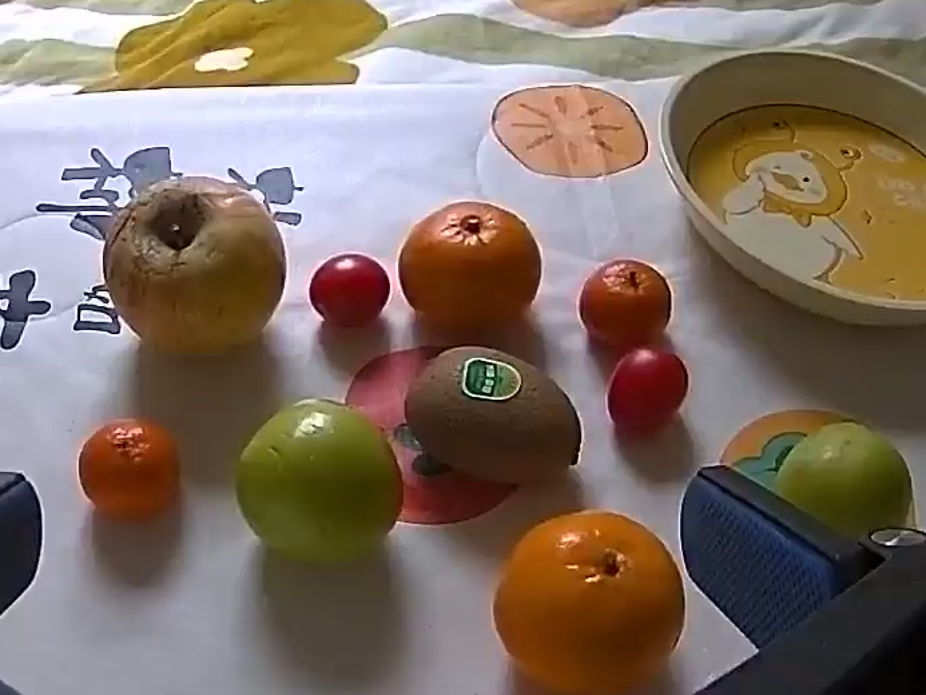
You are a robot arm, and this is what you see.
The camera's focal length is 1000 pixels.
- Does the large yellowish pear exceed the width that fits between gripper fingers opened to 2 inches?
- yes
- Moving the large yellowish pear toward the kiwi: up or down, as seen in the picture?
- down
- For the white printed cloth at (218, 639) to reach the location of the kiwi at (492, 412), what distances along the camera's left/right, up/down and forward/back are needed? (Unit: inches) A rough figure will do.
- right 4 inches, up 3 inches, forward 1 inch
- Does the kiwi span less than 1 inch in width?
- no
- Toward which side of the frame must the kiwi be moved to get to the large yellowish pear? Say left or right.
- left
